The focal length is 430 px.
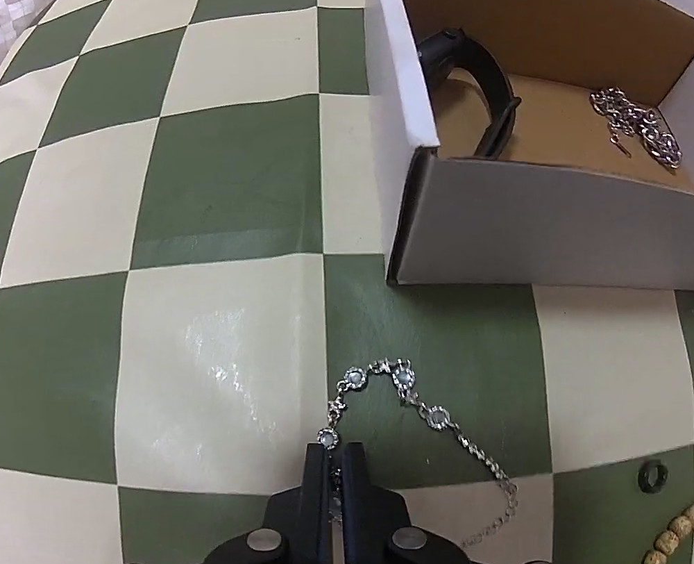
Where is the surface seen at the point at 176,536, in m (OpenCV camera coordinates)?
(-0.057, 0.082, 0.114)

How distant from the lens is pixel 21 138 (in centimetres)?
18.1

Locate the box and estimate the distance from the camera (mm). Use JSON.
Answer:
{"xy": [592, 234], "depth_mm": 108}

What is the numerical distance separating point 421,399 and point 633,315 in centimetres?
9.7

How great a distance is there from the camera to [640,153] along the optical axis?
175mm

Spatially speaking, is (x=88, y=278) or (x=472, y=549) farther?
(x=88, y=278)

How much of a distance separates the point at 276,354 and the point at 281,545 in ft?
0.251

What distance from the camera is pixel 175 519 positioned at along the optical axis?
116 millimetres

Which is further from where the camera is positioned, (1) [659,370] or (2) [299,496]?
(1) [659,370]

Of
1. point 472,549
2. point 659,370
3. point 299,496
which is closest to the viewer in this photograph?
point 299,496

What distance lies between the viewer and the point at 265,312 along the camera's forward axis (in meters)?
0.143

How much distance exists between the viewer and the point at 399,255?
0.418ft

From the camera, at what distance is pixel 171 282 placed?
0.482ft

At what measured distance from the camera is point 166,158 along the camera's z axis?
0.553ft

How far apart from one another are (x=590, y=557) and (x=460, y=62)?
20.4 centimetres

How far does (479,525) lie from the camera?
0.383ft

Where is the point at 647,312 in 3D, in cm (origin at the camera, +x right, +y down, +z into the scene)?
(12.5, 0.8, 14.5)

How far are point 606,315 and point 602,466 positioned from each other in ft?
0.188

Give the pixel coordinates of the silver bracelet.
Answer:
(422, 411)
